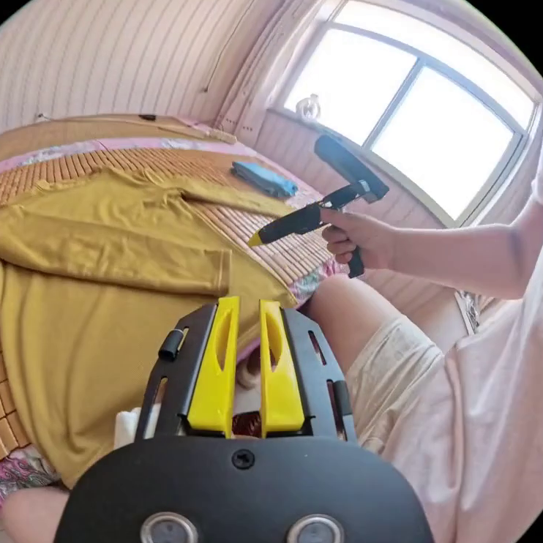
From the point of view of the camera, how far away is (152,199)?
40.9cm

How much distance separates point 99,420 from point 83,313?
0.129 metres

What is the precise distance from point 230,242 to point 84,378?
33.5cm

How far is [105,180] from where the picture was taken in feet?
1.274

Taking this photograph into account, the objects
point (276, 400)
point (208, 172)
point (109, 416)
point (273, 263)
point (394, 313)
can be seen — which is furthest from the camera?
point (208, 172)

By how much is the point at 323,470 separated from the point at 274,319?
0.072 meters

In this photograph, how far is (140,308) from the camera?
0.751 feet

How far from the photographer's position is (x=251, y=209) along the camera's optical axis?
575mm

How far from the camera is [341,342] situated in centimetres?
34.2

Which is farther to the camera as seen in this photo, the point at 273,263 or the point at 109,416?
the point at 273,263

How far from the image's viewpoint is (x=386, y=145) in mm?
1370

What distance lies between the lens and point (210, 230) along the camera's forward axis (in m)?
0.409

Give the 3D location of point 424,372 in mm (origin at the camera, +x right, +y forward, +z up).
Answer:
(204, 206, -122)

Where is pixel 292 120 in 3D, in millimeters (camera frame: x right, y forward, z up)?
(212, 1597, 1360)

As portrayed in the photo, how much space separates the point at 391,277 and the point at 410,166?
0.894 metres

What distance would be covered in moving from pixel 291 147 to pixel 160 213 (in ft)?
5.457

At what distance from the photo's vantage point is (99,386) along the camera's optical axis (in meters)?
0.144

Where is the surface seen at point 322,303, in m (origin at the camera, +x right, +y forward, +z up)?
(0.114, 0.449, -0.069)

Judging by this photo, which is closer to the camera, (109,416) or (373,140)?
(109,416)

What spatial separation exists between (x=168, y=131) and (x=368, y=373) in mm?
1453

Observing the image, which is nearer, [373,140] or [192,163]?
[192,163]

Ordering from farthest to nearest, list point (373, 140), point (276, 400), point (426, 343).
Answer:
point (373, 140) → point (426, 343) → point (276, 400)

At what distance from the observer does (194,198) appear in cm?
49.3
